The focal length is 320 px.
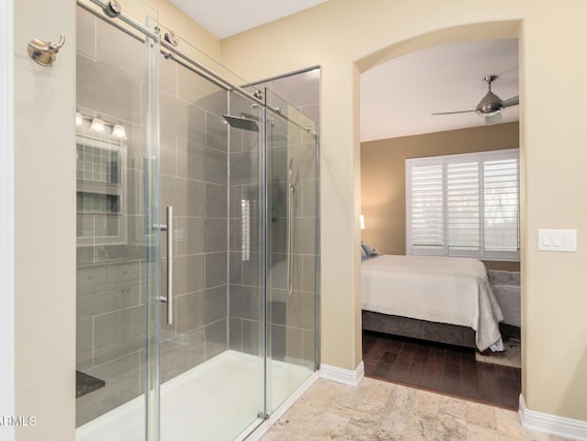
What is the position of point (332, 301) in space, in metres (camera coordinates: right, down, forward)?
(0.29, 0.60, 2.42)

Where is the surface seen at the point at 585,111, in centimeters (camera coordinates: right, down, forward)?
(158, -59, 175)

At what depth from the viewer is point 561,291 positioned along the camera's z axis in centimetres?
180

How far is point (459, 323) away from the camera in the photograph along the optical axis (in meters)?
3.00

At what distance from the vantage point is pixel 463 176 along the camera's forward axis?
18.0ft

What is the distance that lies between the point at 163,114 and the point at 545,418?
2708mm

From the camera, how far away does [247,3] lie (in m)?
2.45

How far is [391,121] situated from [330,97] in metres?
3.09

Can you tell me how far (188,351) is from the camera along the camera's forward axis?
6.81 feet

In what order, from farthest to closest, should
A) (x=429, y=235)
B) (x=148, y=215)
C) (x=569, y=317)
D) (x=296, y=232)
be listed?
(x=429, y=235), (x=296, y=232), (x=569, y=317), (x=148, y=215)

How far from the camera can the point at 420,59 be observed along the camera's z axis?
3.22m

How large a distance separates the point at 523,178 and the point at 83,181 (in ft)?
7.89

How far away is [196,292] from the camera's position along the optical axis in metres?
2.17

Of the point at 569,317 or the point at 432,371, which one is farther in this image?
the point at 432,371

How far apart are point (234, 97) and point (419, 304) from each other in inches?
101

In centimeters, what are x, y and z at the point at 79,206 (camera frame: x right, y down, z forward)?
(-98, -7, 149)

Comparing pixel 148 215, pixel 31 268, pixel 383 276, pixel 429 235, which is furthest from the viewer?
pixel 429 235

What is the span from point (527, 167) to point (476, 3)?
1.07 meters

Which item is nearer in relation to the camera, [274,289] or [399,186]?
[274,289]

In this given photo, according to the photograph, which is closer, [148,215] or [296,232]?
[148,215]

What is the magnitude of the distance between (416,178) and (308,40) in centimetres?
404

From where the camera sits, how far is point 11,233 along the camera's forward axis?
78 cm

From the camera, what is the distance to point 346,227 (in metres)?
2.38
